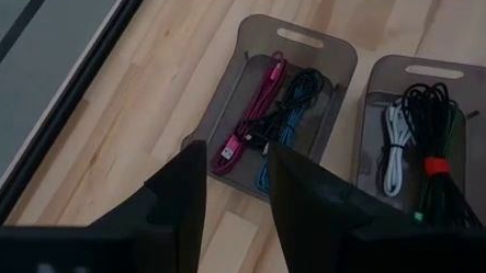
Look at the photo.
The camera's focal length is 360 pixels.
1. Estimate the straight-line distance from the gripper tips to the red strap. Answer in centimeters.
Around 36.0 centimetres, I'd say.
